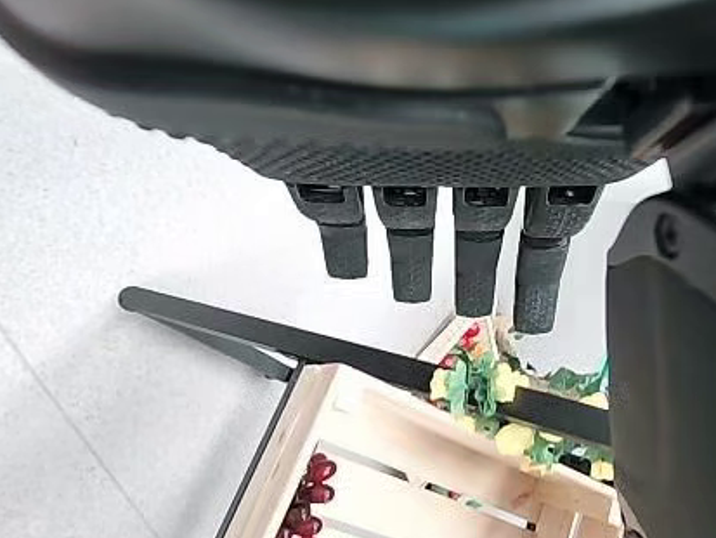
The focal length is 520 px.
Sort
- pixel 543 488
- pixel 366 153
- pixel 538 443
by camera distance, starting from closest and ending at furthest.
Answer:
pixel 366 153 < pixel 538 443 < pixel 543 488

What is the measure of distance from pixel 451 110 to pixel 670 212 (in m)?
0.028

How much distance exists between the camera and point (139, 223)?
0.742m

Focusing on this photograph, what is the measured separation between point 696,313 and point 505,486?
0.574 meters

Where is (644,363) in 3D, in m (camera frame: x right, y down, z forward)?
(0.040, 0.013, 0.068)

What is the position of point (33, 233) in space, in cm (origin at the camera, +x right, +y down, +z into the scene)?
(-35.2, -3.4, 64.8)

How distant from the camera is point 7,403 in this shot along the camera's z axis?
2.073 feet

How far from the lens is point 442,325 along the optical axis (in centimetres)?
148.7

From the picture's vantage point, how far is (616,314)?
0.074 metres

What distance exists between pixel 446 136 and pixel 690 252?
31 millimetres

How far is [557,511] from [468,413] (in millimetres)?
258

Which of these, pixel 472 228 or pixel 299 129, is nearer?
pixel 299 129

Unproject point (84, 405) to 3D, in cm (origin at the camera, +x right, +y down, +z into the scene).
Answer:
(-33.9, 17.3, 69.5)

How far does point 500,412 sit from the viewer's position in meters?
0.405

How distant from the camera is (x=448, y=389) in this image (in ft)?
1.378

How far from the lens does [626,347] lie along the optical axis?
72mm

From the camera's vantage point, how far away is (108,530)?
0.722 m

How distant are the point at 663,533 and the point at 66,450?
0.756m

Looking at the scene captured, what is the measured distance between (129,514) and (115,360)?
8.78 inches

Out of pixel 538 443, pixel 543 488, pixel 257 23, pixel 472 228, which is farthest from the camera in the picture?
pixel 543 488

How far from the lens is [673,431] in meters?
0.064

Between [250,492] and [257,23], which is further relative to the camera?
[250,492]

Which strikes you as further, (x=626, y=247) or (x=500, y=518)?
(x=500, y=518)
